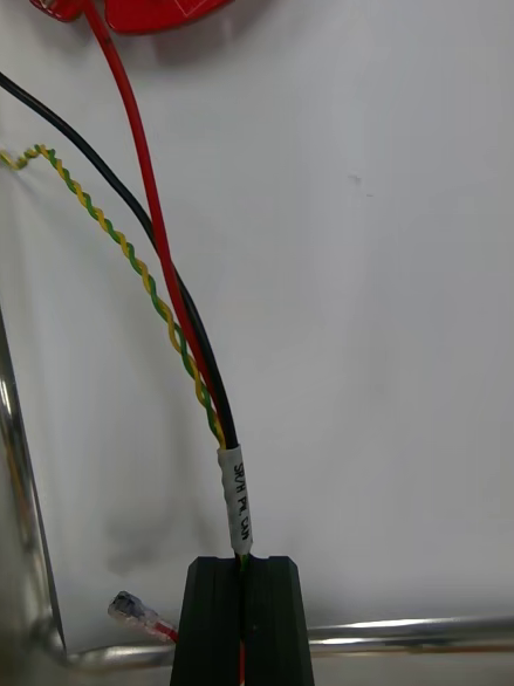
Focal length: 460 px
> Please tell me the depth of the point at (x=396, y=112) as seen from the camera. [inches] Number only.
5.2
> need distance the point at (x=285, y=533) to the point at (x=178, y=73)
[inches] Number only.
5.9
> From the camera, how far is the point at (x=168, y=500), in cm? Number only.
16.0
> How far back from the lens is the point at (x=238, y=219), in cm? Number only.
13.8
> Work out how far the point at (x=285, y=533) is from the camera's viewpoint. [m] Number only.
0.163
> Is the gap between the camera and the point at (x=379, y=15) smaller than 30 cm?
Yes
